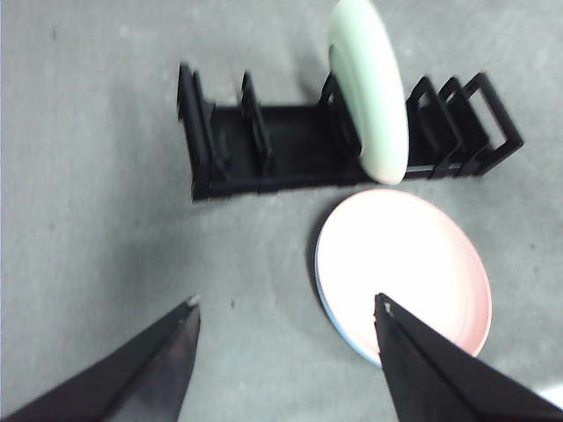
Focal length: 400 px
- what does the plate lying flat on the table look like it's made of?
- It looks like smooth plastic or glazed ceramic.
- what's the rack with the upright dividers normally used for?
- It's normally used to hold plates or dishes upright, for drying or storage.
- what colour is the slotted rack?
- The slotted rack is black.
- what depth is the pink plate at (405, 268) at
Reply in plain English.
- Depth: 17.8 inches.
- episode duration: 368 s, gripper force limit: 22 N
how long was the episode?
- 368 s
